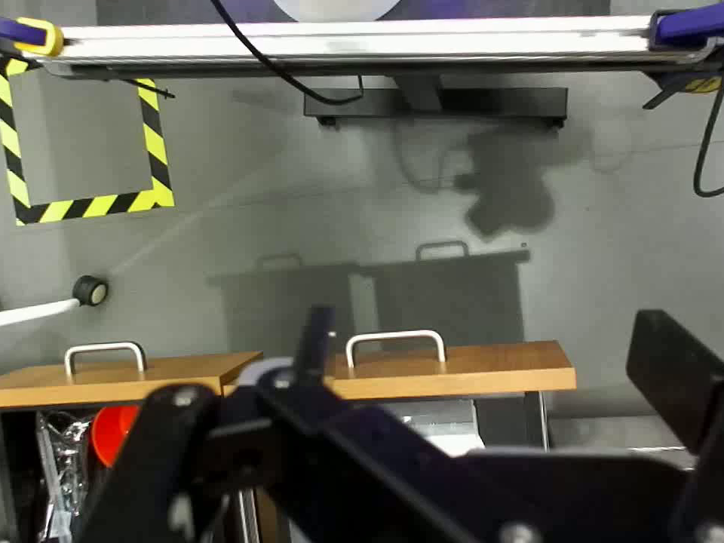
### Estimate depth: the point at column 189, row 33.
Roughly 0.521m.

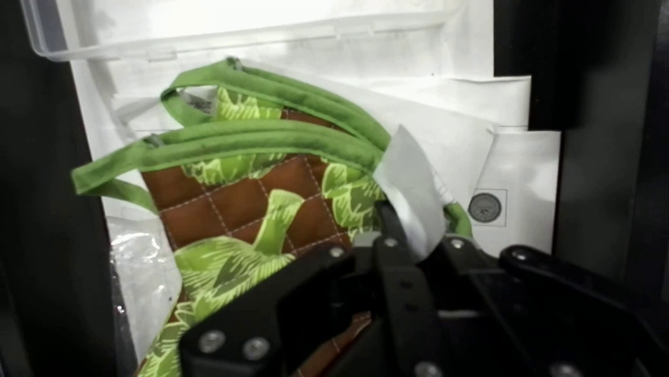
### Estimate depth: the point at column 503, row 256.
Roughly 0.125m.

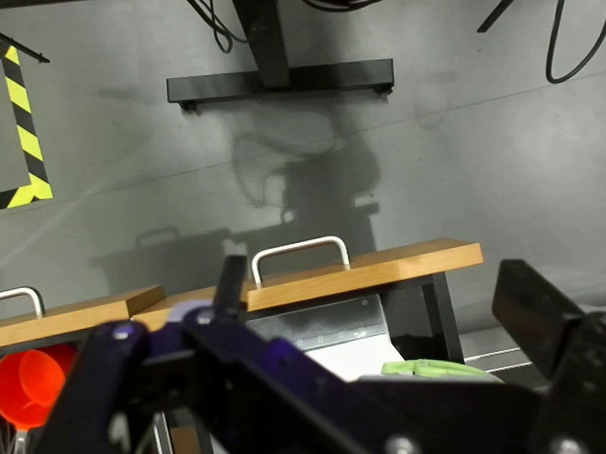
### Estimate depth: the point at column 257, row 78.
Roughly 1.179m.

